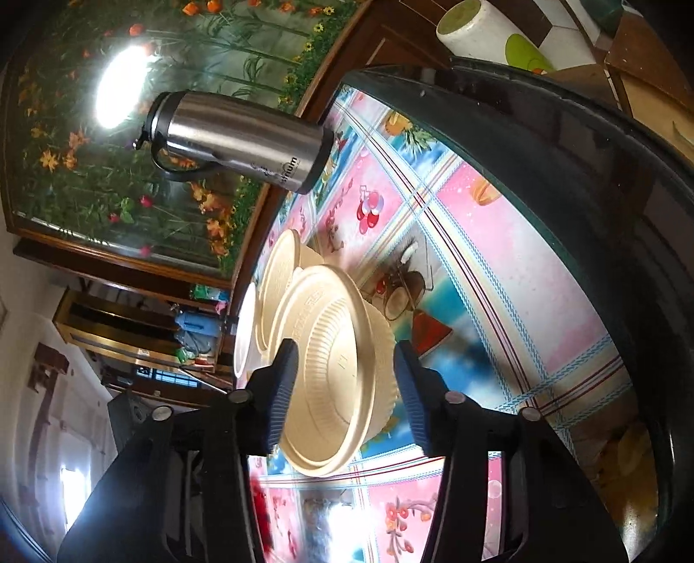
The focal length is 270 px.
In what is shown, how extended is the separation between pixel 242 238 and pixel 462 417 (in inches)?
59.41

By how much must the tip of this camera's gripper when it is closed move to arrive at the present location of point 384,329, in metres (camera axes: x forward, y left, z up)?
(0.019, -0.022, 0.011)

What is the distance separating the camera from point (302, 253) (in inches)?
10.01

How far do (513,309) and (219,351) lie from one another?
2083mm

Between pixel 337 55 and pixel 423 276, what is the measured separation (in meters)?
1.119

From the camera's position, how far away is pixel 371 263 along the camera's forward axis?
0.716 feet

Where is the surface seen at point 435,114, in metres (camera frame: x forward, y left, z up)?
(0.170, -0.072, 0.133)

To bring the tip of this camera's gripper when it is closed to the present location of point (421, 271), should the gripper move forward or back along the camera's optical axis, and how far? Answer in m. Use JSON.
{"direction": "forward", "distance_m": 0.036}

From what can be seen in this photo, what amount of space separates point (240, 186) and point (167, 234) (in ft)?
1.846

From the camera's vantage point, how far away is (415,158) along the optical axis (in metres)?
0.191

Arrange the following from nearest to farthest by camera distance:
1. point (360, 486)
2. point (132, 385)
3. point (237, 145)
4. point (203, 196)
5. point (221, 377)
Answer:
point (360, 486) → point (237, 145) → point (203, 196) → point (221, 377) → point (132, 385)

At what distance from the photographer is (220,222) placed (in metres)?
1.326

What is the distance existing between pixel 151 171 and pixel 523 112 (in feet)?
4.881

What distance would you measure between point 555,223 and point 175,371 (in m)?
2.902

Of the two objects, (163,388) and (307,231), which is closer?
(307,231)

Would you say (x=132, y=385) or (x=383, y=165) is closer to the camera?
(x=383, y=165)

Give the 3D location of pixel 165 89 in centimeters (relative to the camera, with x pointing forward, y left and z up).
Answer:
(76.2, 80.3, 87.8)

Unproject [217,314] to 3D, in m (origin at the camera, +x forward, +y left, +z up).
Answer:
(1.799, 0.925, -0.224)

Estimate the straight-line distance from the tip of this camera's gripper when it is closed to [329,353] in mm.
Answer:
114

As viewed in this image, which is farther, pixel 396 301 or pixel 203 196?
pixel 203 196

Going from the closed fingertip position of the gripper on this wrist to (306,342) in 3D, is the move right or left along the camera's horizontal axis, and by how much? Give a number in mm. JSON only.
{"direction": "left", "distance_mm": 35}

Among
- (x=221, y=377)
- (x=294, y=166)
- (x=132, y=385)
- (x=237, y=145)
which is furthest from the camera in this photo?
(x=132, y=385)

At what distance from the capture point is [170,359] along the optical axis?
2.016 metres

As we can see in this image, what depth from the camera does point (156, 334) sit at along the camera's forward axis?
2.025m

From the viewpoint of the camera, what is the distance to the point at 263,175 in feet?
1.274

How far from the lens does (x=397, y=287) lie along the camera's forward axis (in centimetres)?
18.3

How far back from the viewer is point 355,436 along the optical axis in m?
0.118
